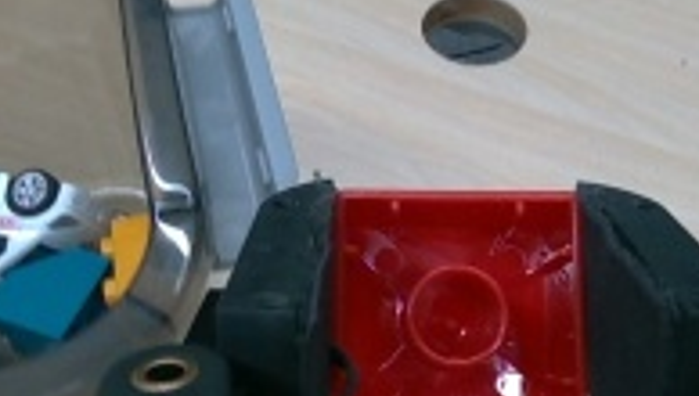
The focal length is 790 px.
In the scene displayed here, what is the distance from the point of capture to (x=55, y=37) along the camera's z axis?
0.266 m

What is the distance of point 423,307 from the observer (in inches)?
4.02

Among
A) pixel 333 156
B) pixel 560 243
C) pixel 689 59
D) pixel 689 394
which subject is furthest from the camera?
pixel 689 59

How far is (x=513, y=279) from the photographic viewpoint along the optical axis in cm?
10.2

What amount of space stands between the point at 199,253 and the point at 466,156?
0.623ft

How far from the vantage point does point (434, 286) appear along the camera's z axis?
0.337ft

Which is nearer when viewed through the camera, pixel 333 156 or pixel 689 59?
pixel 333 156

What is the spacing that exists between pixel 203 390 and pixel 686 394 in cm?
4.5

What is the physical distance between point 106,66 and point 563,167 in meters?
0.182

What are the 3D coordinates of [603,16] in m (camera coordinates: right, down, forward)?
(0.122, -0.088, 0.370)

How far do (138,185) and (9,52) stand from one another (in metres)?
0.071

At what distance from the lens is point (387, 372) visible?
10.1 cm

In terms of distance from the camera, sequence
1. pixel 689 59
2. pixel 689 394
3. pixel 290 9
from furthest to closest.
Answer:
pixel 290 9, pixel 689 59, pixel 689 394

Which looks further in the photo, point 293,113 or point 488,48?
point 488,48

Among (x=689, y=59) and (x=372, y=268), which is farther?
(x=689, y=59)

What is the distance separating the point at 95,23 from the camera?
260mm

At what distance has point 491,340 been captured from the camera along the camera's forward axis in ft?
0.325

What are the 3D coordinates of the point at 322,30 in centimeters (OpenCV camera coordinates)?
(-1.2, -7.9, 37.1)

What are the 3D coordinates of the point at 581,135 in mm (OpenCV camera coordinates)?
(99, -27, 330)

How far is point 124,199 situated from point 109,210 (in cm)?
3.3

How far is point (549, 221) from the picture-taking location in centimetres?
10.3

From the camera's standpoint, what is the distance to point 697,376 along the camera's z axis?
72 mm
